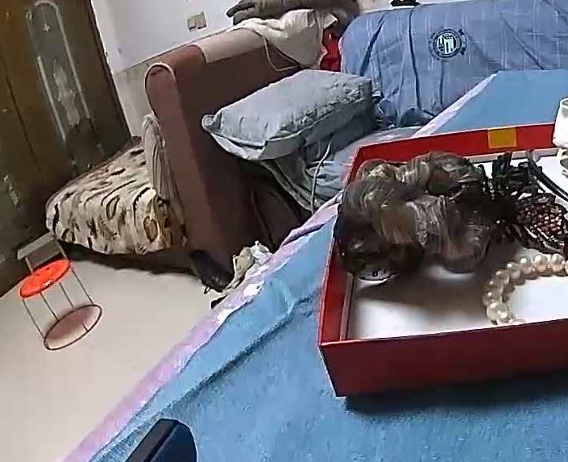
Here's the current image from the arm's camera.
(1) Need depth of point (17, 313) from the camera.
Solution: Around 2685 millimeters.
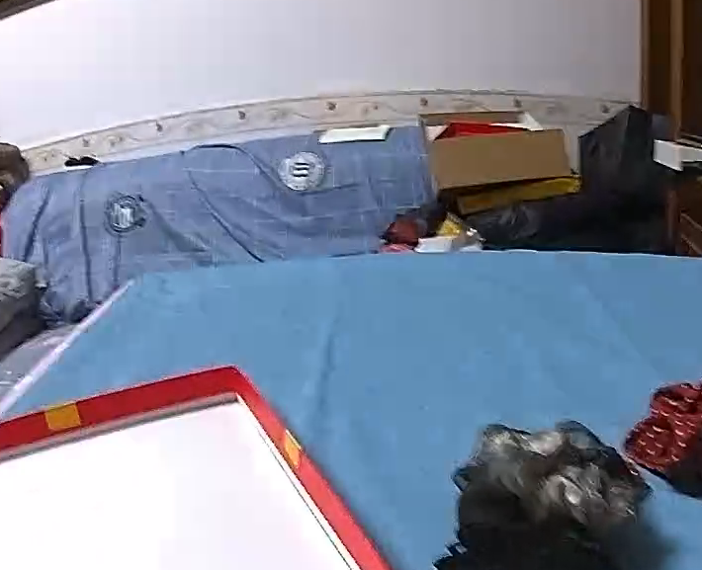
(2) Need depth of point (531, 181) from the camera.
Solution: Around 1501 millimeters.
